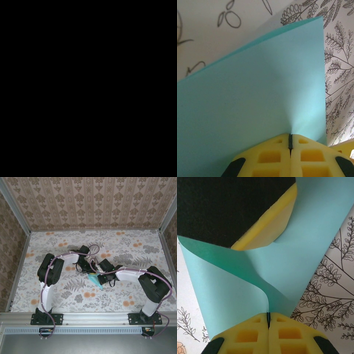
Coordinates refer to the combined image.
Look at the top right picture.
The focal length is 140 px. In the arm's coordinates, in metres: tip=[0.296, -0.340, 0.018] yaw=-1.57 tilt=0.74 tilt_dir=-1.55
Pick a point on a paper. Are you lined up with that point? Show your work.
Paper: at (260, 92)
Going straight down, the gripper lands at: (288, 139)
Offset right in the image ≈ -0.018 m
Offset up in the image ≈ 0.042 m
Image right, in the arm's axes = (cos(yaw), sin(yaw)) = (cos(-1.57), sin(-1.57)) = (0.001, -1.000)
Image up, in the arm's axes = (-sin(yaw), cos(yaw)) = (1.000, 0.001)
Move = offset right × image right + offset up × image up = -0.018 × (0.001, -1.000) + 0.042 × (1.000, 0.001) = (0.042, 0.018) m
Target = tip + move = (0.296, -0.340) + (0.042, 0.018) = (0.338, -0.322) m
Length of the move = √(0.042² + 0.018²) = 0.046 m
Lined up (within 0.02 m)? 0.046 ≥ 0.02, so no
